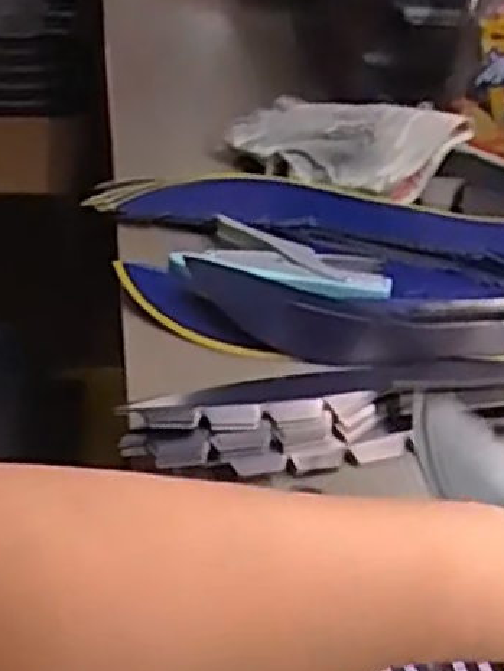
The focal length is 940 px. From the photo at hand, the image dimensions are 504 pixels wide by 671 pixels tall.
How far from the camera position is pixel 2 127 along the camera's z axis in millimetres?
1960

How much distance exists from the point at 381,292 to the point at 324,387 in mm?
131

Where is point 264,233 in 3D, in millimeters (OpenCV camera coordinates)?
(10, -76, 715)

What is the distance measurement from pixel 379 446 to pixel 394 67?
525 mm

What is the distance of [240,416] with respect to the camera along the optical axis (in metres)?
0.51

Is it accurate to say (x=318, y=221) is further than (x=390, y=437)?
Yes

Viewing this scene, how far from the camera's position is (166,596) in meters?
0.28

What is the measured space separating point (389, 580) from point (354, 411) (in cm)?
24.7

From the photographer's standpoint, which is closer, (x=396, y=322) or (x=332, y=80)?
(x=396, y=322)

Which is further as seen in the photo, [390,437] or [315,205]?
[315,205]

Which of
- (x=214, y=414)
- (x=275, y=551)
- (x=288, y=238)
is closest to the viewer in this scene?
(x=275, y=551)

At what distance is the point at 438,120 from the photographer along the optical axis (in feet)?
2.61

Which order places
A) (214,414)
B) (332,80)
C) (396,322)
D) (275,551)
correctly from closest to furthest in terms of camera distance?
(275,551) → (214,414) → (396,322) → (332,80)

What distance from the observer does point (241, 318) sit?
0.64m

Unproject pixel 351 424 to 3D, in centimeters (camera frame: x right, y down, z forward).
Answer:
(5.7, 5.1, 53.4)

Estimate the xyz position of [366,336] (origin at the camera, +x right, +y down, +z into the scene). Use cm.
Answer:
(7.7, 0.1, 63.2)

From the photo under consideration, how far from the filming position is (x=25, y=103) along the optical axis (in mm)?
1951

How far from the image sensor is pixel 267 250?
0.69 meters

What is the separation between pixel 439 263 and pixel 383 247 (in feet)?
0.14

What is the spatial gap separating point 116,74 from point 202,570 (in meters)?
1.42

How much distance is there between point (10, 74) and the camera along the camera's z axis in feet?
6.31

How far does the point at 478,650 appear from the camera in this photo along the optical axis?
0.30 meters

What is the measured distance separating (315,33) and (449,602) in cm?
94.0
